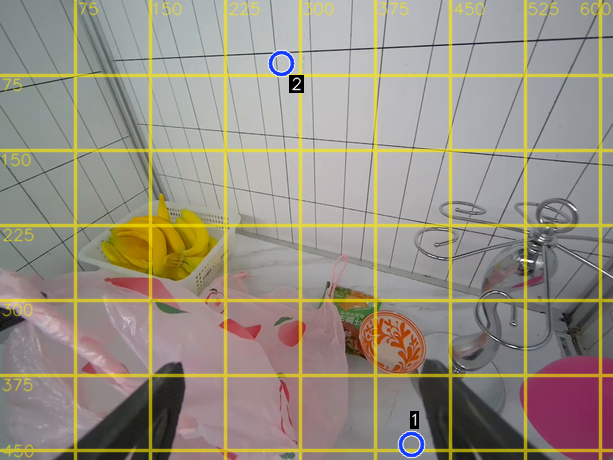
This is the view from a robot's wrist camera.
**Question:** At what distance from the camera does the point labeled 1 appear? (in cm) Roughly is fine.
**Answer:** about 40 centimetres

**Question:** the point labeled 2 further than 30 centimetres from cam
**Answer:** yes

